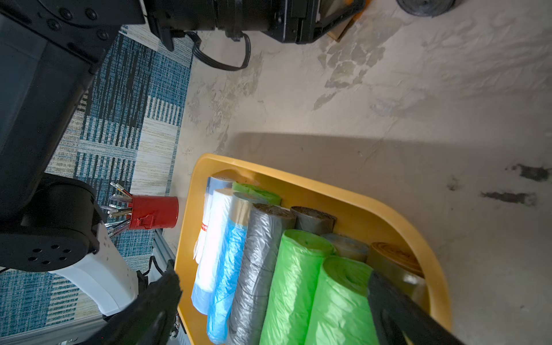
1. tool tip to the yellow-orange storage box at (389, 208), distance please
7.9 cm
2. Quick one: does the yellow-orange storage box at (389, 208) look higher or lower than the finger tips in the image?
higher
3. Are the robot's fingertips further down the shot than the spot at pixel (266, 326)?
no
